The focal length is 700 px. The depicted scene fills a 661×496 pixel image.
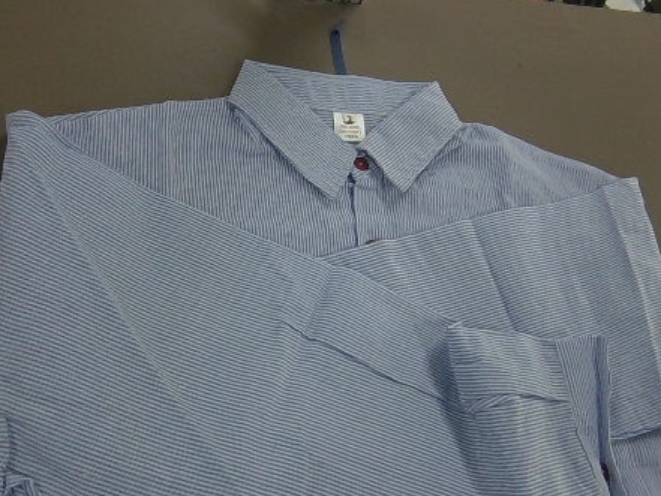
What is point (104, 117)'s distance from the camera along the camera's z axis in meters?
0.478

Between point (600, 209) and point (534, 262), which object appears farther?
point (600, 209)

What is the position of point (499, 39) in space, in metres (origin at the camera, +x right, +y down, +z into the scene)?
(0.155, -0.191, 0.659)

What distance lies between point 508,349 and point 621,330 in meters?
0.127

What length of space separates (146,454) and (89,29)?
0.304 m

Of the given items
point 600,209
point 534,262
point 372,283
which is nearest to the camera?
point 372,283

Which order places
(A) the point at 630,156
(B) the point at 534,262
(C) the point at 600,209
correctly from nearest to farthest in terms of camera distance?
1. (B) the point at 534,262
2. (C) the point at 600,209
3. (A) the point at 630,156

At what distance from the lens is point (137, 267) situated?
1.444 feet

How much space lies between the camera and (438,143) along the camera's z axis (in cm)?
56.5

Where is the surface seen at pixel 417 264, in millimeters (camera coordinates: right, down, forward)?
(64, 12, 519)

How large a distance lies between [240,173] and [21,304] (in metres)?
0.173

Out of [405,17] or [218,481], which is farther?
[405,17]

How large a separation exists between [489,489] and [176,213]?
27.8 centimetres

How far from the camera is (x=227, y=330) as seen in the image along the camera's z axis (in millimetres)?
443

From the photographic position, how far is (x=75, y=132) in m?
0.466

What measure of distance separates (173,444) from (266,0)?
36.2 cm

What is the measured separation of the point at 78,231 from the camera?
43.6 centimetres

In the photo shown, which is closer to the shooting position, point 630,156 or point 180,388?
point 180,388

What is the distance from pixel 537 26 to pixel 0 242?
1.714ft

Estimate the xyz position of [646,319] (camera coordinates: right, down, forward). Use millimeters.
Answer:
(254, 58, 565)

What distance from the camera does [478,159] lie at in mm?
584

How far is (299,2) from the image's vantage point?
586 mm

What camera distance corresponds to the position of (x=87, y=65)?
19.32 inches
